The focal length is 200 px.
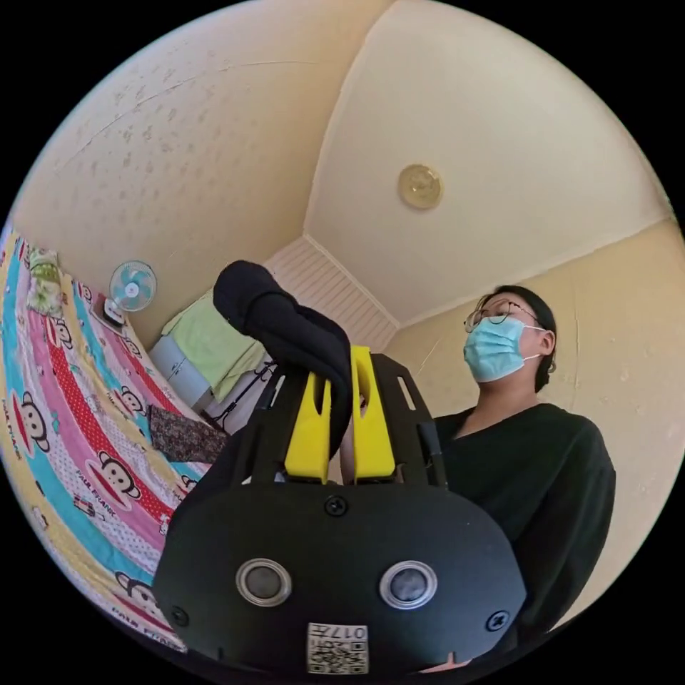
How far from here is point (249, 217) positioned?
1671 millimetres

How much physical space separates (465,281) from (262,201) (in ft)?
7.244

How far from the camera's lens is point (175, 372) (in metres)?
1.691

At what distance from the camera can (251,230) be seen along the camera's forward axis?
186.2 centimetres

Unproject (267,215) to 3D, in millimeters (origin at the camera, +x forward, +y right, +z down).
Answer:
(1856, -865, -1486)

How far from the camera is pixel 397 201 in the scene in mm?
1551

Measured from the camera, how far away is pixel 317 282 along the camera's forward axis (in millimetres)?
2786

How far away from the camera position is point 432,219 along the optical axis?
4.849 feet

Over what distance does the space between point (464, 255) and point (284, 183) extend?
6.320 ft

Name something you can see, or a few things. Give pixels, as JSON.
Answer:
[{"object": "cartoon-monkey bedsheet", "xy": [78, 427]}, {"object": "small fan", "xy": [131, 286]}, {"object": "person", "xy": [528, 457]}, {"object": "black long pants", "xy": [285, 325]}]

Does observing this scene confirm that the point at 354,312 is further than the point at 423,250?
Yes

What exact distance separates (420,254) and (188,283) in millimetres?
2456

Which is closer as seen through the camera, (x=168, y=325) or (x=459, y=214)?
(x=459, y=214)

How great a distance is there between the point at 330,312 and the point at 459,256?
1776mm

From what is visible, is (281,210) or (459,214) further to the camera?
(281,210)

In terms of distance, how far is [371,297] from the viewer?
9.689ft

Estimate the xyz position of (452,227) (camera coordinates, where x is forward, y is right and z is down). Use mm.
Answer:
(1410, 927, -1049)

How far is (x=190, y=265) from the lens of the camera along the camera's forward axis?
1526 millimetres
